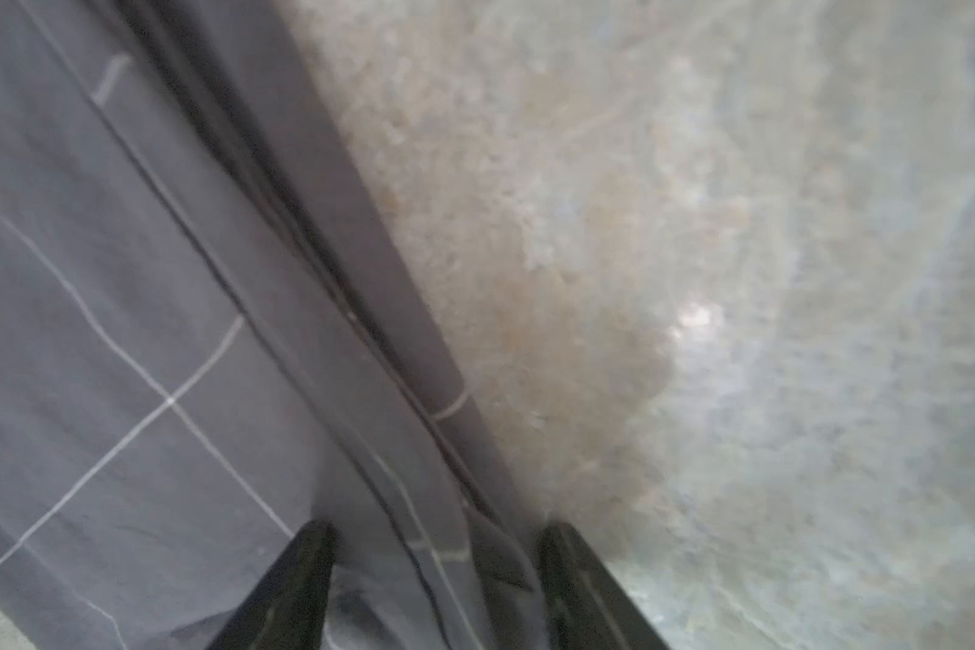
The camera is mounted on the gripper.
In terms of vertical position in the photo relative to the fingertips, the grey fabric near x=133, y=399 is further up.
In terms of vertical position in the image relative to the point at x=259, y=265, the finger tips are further down.
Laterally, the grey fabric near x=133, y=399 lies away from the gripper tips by 7.4 centimetres left.
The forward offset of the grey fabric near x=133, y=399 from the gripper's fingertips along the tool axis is 1.4 centimetres.
